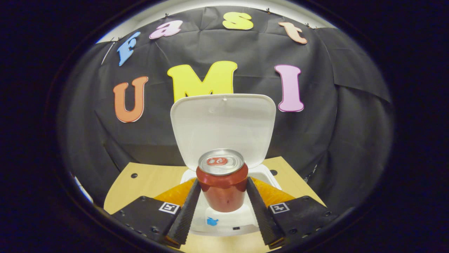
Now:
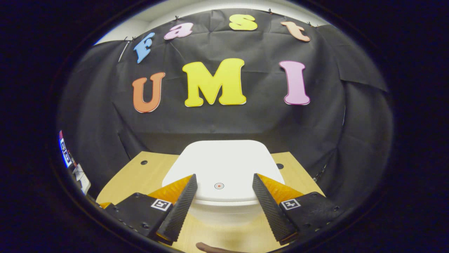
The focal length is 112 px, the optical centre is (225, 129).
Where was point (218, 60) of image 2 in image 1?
[208, 63]
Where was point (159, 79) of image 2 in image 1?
[142, 84]
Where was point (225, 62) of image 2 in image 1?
[215, 65]
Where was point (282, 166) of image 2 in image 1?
[276, 172]
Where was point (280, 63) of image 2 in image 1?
[275, 67]
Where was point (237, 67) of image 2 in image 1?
[229, 71]
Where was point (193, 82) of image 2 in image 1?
[179, 88]
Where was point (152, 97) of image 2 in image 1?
[134, 105]
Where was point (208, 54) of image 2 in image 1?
[197, 56]
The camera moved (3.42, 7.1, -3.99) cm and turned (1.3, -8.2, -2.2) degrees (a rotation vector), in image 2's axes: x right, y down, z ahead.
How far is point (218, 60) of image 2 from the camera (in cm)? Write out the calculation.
Match in image 1: (208, 63)
Lens distortion: too large to triangulate
Estimated depth: about 50.4 cm
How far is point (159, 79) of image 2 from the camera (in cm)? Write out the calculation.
Match in image 1: (142, 84)
Lens distortion: too large to triangulate
Estimated depth: about 56.0 cm
